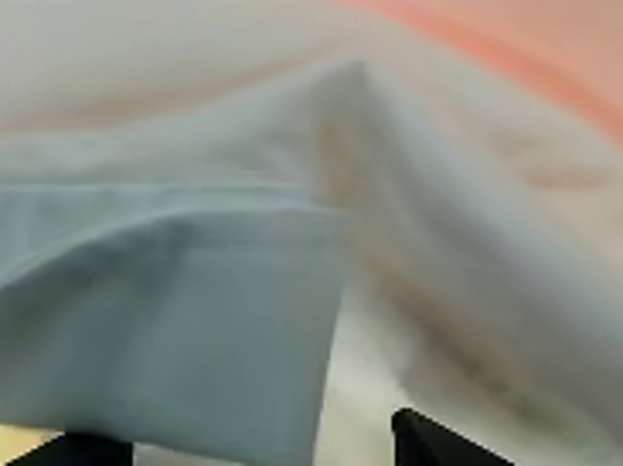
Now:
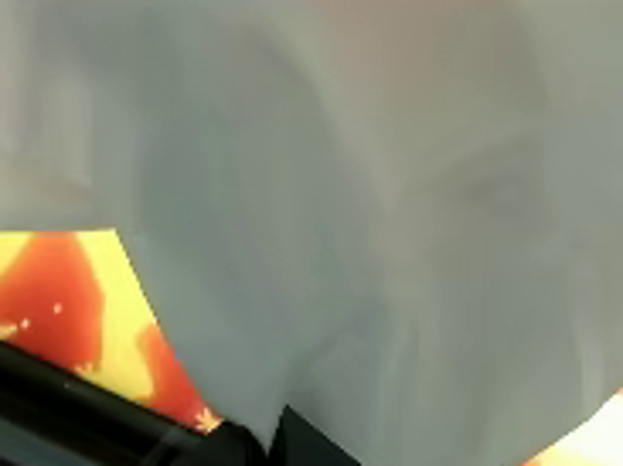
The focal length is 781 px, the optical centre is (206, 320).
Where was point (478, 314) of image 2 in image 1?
out of view
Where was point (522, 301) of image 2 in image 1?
out of view
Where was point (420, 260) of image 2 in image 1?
out of view
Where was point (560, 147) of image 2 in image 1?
out of view
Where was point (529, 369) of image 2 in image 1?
out of view
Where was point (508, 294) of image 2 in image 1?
out of view
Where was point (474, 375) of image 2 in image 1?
out of view
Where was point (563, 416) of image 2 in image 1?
out of view
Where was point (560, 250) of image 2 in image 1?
out of view
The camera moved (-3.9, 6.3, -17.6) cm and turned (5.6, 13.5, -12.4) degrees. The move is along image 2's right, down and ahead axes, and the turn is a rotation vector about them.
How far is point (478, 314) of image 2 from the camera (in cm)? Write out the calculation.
Same point in image 1: out of view, so can't triangulate
Estimated depth: about 34.1 cm
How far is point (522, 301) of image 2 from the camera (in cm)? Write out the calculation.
Same point in image 1: out of view, so can't triangulate
Estimated depth: about 33.6 cm
